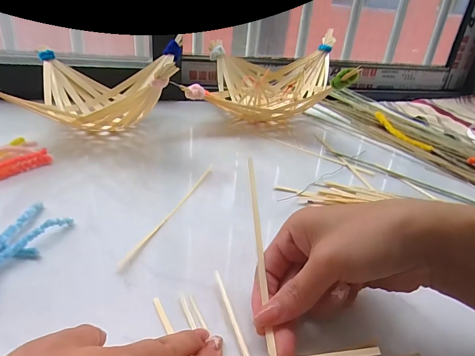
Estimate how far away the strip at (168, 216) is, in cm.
31.8
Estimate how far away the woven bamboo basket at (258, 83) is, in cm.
53.6
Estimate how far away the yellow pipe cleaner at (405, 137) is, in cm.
51.3
